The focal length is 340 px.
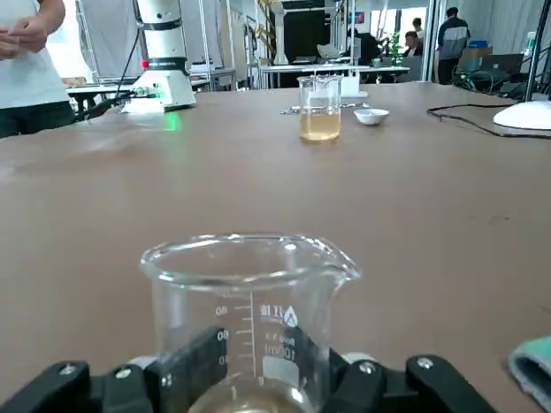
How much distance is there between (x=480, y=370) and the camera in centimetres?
15.0

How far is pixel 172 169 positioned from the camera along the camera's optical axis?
0.47 meters

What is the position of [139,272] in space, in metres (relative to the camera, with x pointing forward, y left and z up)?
(0.236, 0.094, -0.046)

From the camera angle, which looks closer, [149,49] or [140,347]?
[140,347]

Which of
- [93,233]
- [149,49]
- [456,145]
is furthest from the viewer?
[149,49]

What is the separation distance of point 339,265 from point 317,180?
0.25m

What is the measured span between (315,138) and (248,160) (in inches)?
5.88

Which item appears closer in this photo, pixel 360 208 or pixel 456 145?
pixel 360 208

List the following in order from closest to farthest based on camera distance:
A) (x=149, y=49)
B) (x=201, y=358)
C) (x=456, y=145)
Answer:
(x=201, y=358) < (x=456, y=145) < (x=149, y=49)

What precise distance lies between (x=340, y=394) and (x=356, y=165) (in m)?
0.37

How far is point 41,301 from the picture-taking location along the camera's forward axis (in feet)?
0.69

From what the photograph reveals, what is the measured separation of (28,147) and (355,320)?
0.72 meters

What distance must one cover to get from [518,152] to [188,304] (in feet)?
1.70

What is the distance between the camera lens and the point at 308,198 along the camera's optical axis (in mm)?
347

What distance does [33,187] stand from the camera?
420mm

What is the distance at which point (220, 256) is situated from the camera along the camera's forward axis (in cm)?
17.9

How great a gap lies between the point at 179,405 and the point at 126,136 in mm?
682

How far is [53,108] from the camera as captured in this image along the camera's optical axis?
105.4 centimetres

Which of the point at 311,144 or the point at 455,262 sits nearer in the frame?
the point at 455,262

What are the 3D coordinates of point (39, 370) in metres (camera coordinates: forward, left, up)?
(0.162, 0.112, -0.078)

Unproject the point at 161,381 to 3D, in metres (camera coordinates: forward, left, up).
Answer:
(0.114, 0.038, -0.059)

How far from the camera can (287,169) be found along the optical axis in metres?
0.45

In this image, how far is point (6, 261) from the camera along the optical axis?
0.26 meters
